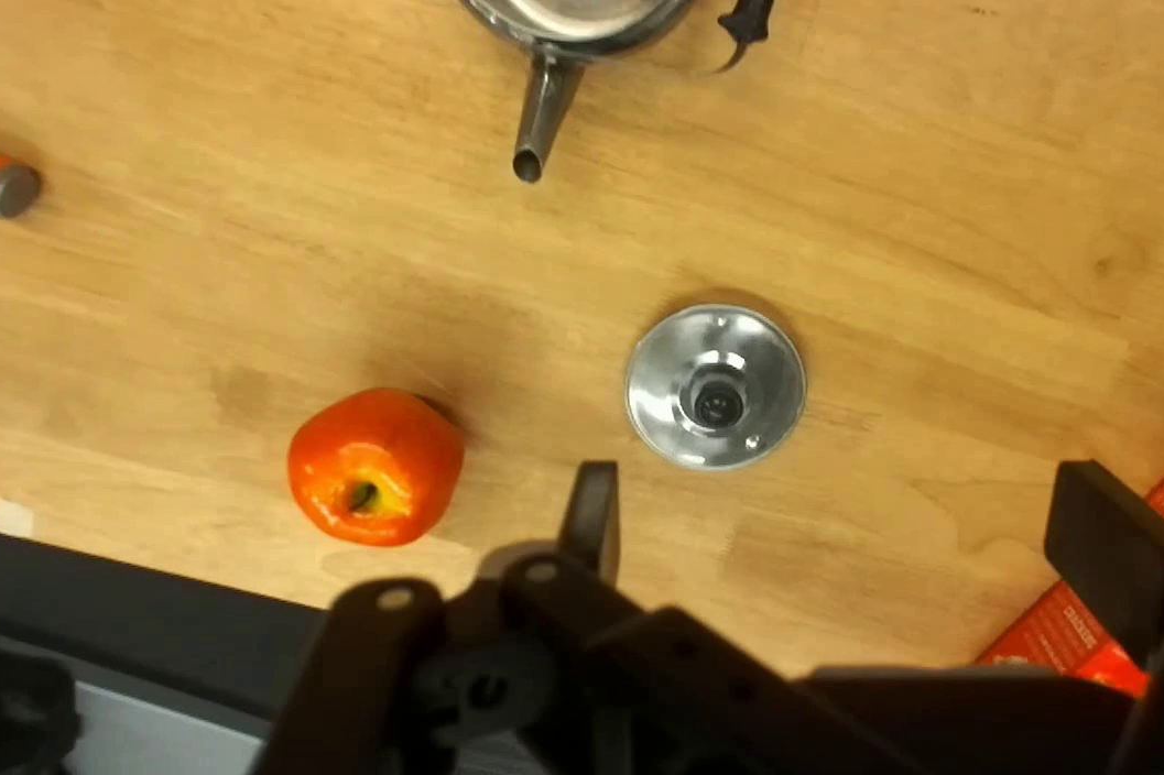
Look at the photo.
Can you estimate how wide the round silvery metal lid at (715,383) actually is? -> I'd say 9.4 cm.
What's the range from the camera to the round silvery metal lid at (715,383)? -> 42.0 cm.
